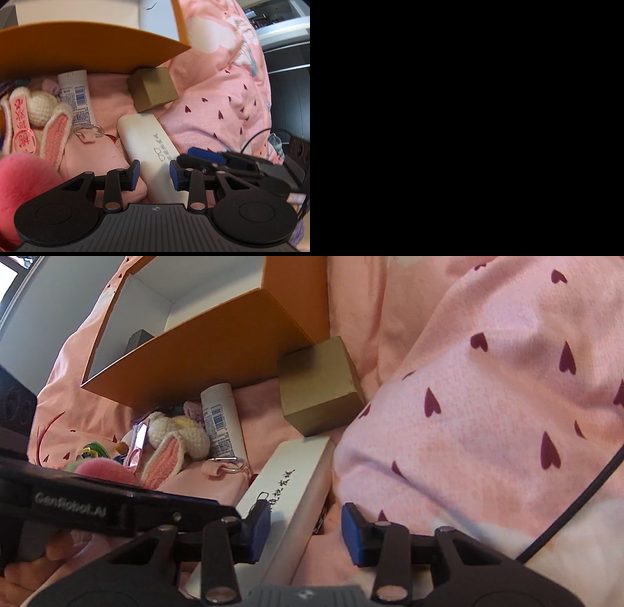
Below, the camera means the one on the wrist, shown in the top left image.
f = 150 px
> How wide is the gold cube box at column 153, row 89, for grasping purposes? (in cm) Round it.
approx. 7 centimetres
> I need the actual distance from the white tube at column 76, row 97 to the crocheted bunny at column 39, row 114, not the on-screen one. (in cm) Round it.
approx. 6 centimetres
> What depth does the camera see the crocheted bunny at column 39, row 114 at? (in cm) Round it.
approx. 11 centimetres
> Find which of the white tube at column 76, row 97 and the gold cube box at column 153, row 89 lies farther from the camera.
the gold cube box
